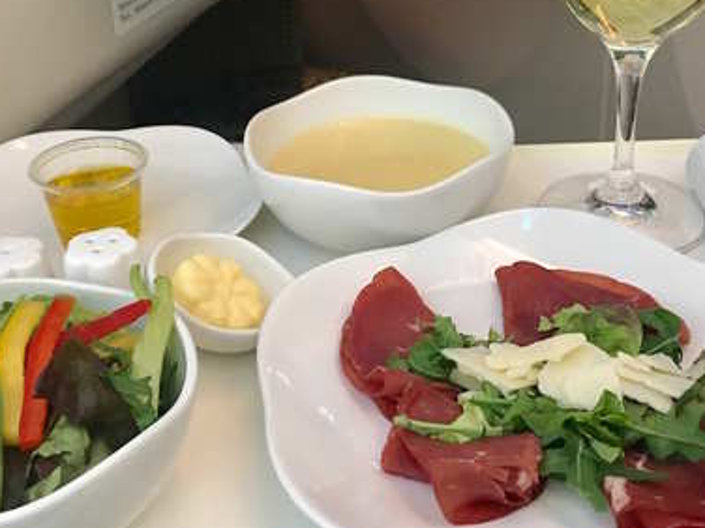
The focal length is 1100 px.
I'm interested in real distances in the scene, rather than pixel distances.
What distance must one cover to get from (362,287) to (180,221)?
0.48ft

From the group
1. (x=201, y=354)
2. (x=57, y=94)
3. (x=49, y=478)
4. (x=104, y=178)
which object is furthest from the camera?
(x=57, y=94)

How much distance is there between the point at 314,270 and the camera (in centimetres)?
52

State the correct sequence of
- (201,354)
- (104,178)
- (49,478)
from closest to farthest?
(49,478) → (201,354) → (104,178)

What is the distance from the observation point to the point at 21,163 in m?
0.66

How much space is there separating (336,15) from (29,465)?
36.7 inches

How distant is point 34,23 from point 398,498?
426 millimetres

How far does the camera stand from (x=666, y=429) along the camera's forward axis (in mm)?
414

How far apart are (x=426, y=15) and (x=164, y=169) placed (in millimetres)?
622

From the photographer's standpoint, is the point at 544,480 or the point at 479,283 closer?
the point at 544,480

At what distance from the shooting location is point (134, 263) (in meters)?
0.51

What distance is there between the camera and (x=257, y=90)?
1160 millimetres

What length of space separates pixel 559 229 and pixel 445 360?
12 centimetres

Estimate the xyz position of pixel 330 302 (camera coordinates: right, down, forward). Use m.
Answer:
(-0.01, 0.02, 0.52)

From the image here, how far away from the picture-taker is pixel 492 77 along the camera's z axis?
123 centimetres

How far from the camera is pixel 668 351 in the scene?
0.47 metres

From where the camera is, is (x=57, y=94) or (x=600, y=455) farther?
(x=57, y=94)

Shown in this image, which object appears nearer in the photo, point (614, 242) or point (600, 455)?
point (600, 455)

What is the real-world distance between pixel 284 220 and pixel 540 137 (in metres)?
0.70

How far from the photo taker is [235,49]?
116 cm

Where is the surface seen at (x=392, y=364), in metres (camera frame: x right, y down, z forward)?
(0.02, 0.04, 0.47)

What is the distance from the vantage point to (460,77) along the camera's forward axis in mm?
1249

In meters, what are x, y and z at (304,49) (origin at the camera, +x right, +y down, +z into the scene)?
(-0.05, -0.24, 1.25)
